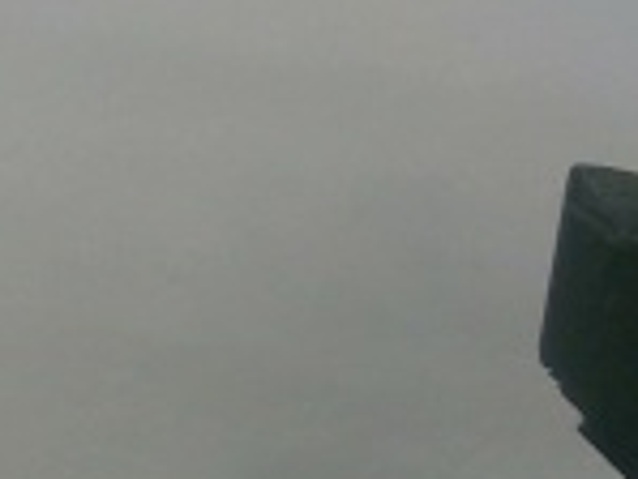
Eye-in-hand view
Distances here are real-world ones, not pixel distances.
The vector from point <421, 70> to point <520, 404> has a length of 6.9cm.
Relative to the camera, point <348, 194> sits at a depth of 17.2cm.
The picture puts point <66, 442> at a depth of 14.2cm.
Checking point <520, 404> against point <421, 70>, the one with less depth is point <520, 404>.
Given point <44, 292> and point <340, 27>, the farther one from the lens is point <340, 27>.
